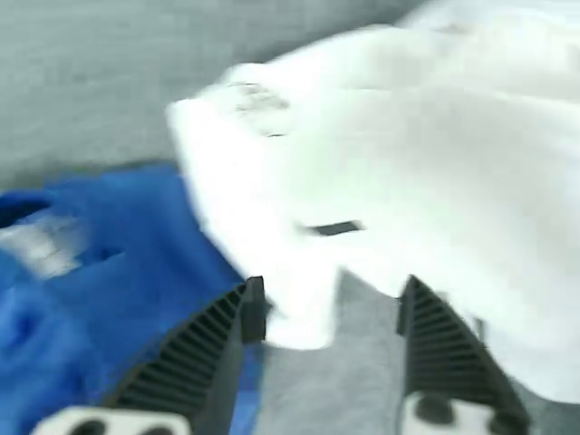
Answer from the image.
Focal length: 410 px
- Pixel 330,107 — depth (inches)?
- 6.9 inches
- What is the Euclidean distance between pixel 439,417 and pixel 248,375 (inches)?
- 5.9 inches
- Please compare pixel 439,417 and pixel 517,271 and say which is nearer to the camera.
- pixel 439,417
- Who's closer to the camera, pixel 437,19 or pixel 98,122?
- pixel 437,19
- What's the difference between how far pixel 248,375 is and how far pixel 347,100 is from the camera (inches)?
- 1.1 inches
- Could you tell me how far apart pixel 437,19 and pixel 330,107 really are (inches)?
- 2.7 inches
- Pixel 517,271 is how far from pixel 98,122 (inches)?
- 8.9 inches
